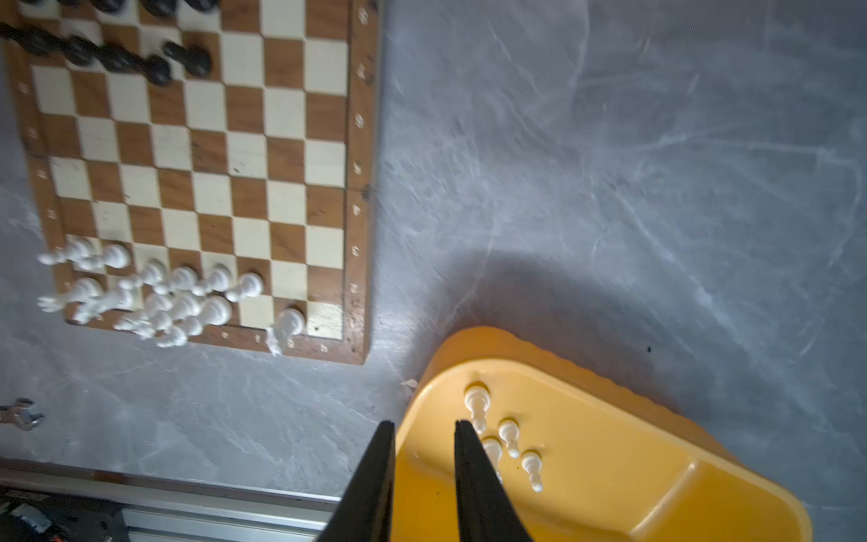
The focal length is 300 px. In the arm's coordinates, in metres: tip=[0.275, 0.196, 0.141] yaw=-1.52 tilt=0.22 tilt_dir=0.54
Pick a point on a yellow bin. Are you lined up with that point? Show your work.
Yellow bin: at (639, 478)
Going straight down, the gripper lands at: (439, 285)
Error right in the picture ≈ 0.163 m
Error up in the picture ≈ -0.148 m
Picture right, in the arm's axes = (cos(yaw), sin(yaw)) = (cos(-1.52), sin(-1.52)) = (0.051, -0.999)
Picture up, in the arm's axes = (-sin(yaw), cos(yaw)) = (0.999, 0.051)
Move = error right × picture right + error up × picture up = 0.163 × (0.051, -0.999) + (-0.148) × (0.999, 0.051) = (-0.140, -0.170) m
Target = tip + move = (0.275, 0.196) + (-0.140, -0.170) = (0.135, 0.026) m
Distance to move = √((-0.140)² + (-0.170)²) = 0.220 m
Lined up (within 0.02 m)? 0.220 ≥ 0.02, so no
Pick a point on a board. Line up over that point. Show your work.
Board: at (215, 170)
Going straight down, the gripper lands at: (439, 285)
Error right in the picture ≈ -0.145 m
Error up in the picture ≈ 0.075 m
Picture right, in the arm's axes = (cos(yaw), sin(yaw)) = (cos(-1.52), sin(-1.52)) = (0.051, -0.999)
Picture up, in the arm's axes = (-sin(yaw), cos(yaw)) = (0.999, 0.051)
Move = error right × picture right + error up × picture up = -0.145 × (0.051, -0.999) + 0.075 × (0.999, 0.051) = (0.068, 0.149) m
Target = tip + move = (0.275, 0.196) + (0.068, 0.149) = (0.343, 0.345) m
Distance to move = √(0.068² + 0.149²) = 0.164 m
Lined up already (within 0.02 m)? 0.164 ≥ 0.02, so no
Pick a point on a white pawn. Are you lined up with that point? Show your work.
White pawn: at (251, 287)
Going straight down, the gripper lands at: (439, 285)
Error right in the picture ≈ -0.128 m
Error up in the picture ≈ 0.003 m
Picture right, in the arm's axes = (cos(yaw), sin(yaw)) = (cos(-1.52), sin(-1.52)) = (0.051, -0.999)
Picture up, in the arm's axes = (-sin(yaw), cos(yaw)) = (0.999, 0.051)
Move = error right × picture right + error up × picture up = -0.128 × (0.051, -0.999) + 0.003 × (0.999, 0.051) = (-0.004, 0.128) m
Target = tip + move = (0.275, 0.196) + (-0.004, 0.128) = (0.271, 0.324) m
Distance to move = √((-0.004)² + 0.128²) = 0.128 m
Lined up (within 0.02 m)? 0.128 ≥ 0.02, so no
